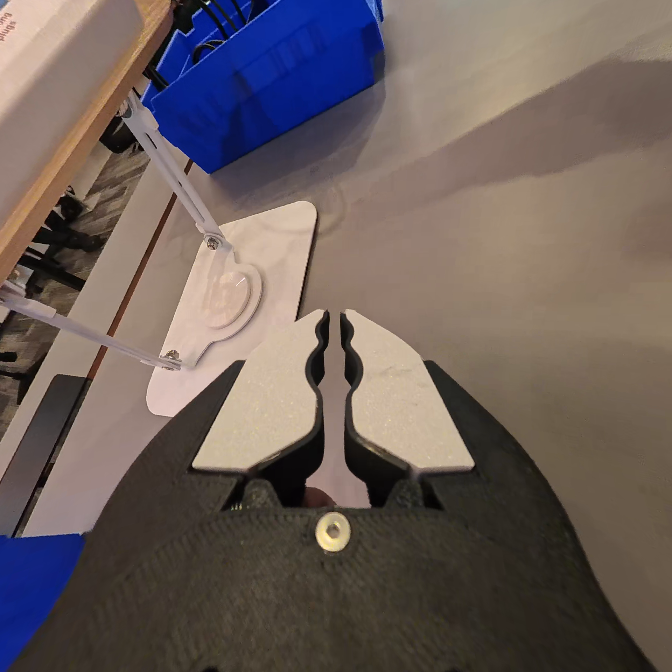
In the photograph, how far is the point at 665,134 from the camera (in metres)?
0.165

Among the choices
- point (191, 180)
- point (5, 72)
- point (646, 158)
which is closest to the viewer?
point (5, 72)

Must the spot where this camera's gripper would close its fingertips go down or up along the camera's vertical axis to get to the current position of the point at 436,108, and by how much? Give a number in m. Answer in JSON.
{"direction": "up", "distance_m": 0.199}

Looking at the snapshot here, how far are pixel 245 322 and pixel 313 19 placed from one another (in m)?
0.292

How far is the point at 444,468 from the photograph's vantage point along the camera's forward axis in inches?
2.48

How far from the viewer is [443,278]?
193mm

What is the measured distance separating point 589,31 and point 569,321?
245 mm

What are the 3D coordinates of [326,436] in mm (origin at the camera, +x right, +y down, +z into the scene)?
(-6, 67, 187)

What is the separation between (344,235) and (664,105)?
21.4 centimetres

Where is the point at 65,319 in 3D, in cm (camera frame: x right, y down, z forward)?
(-15.2, -1.0, 15.8)

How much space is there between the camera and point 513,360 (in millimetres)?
156

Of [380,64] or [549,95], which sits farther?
[380,64]

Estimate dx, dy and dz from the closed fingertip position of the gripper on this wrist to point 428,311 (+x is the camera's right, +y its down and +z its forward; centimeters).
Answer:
(6.2, -0.6, 4.7)

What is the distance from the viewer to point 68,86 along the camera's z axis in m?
0.133

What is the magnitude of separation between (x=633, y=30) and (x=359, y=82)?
228mm

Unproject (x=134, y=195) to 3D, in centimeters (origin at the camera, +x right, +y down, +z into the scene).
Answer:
(-38.6, -26.8, 54.0)

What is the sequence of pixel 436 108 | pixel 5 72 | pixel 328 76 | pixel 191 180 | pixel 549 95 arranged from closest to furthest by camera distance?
pixel 5 72, pixel 549 95, pixel 436 108, pixel 328 76, pixel 191 180

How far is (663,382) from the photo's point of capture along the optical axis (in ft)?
0.416

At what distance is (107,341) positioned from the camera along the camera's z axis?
185 millimetres

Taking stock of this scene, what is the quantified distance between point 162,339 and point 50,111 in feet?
0.737

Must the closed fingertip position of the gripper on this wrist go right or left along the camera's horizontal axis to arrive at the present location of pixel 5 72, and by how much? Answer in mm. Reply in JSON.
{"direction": "left", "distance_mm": 137}

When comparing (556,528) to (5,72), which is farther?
(5,72)

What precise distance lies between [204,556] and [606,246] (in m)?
0.222

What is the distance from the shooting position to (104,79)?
0.150 metres

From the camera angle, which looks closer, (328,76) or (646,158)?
(646,158)

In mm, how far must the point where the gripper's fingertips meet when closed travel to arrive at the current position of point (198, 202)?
205

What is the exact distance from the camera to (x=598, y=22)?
0.215 m
